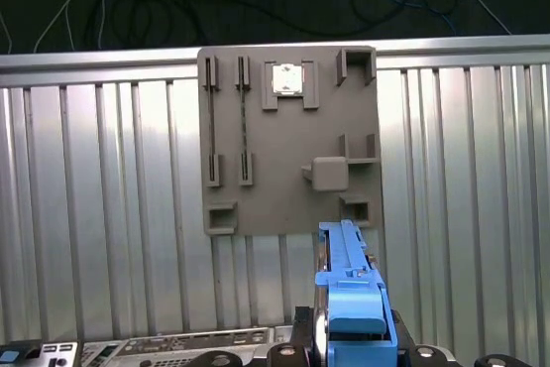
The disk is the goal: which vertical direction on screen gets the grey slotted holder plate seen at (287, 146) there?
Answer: down
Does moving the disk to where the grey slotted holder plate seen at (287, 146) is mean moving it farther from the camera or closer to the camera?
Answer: farther
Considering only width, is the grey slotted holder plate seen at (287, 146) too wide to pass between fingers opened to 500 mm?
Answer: no
